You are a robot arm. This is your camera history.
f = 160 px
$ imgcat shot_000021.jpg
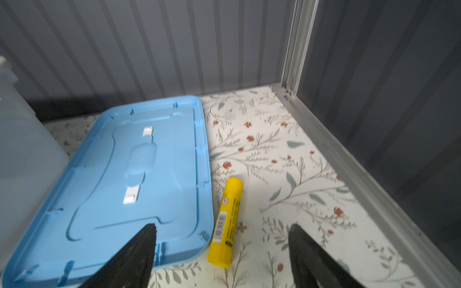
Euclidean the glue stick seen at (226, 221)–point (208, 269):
2 in.
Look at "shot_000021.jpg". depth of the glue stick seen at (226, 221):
7 in.
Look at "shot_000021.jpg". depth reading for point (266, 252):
7 in.
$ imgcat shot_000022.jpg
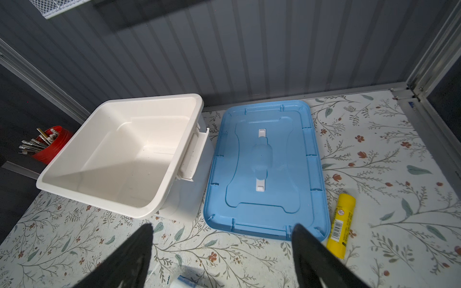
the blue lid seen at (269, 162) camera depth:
15 in.
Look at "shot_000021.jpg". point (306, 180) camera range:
10 in.
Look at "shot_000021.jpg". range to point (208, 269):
7 in.
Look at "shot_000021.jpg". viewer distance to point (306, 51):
16 in.
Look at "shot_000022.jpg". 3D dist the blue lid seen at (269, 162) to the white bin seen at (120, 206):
12 in.
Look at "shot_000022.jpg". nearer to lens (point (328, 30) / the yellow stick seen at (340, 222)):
The yellow stick seen at (340, 222).
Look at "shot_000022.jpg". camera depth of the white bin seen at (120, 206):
9 in.
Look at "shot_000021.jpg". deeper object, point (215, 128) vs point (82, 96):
Point (82, 96).
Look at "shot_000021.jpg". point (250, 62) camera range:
17 in.
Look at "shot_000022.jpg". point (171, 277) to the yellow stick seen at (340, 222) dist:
13 in.
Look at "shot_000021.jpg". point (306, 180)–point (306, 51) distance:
13 in.
